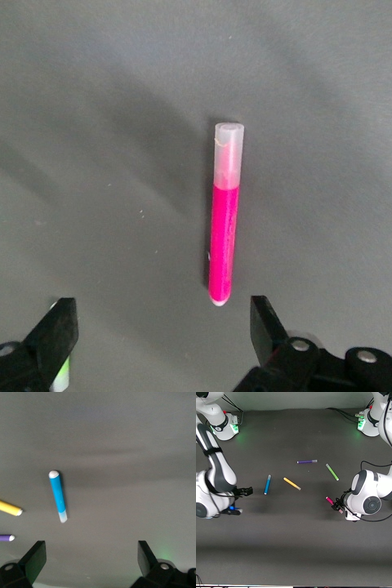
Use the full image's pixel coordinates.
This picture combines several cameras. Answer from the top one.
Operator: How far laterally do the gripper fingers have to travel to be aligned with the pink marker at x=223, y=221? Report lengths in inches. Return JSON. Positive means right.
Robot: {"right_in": 1.4}
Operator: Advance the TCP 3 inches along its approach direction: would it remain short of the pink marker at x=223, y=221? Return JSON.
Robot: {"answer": false}
